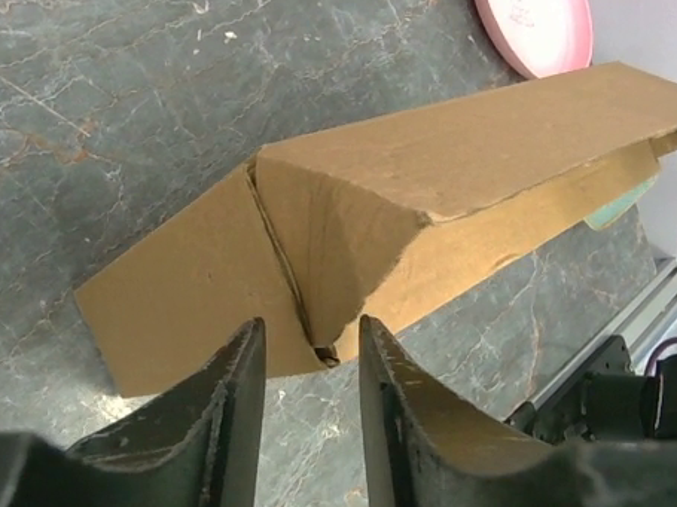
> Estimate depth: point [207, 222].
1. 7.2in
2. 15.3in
1
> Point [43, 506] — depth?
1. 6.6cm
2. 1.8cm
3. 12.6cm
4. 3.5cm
4
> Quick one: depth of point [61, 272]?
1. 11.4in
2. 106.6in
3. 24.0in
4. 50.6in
1
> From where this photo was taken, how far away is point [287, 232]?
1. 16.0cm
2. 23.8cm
1
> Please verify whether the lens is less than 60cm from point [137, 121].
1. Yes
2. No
1
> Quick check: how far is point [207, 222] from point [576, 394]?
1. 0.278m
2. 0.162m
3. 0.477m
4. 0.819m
3
